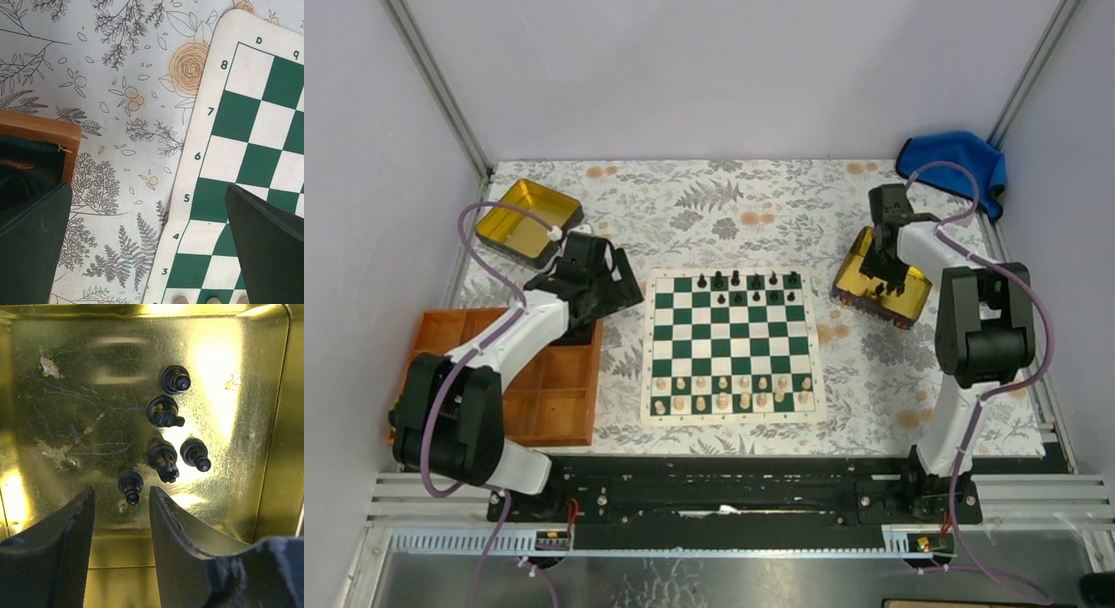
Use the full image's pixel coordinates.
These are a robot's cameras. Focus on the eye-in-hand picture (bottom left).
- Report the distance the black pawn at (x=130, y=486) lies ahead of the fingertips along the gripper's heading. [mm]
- I'd say 12 mm.
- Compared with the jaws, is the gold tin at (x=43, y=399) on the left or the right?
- Left, no doubt.
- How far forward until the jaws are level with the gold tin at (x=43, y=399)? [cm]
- The gold tin at (x=43, y=399): 4.2 cm.
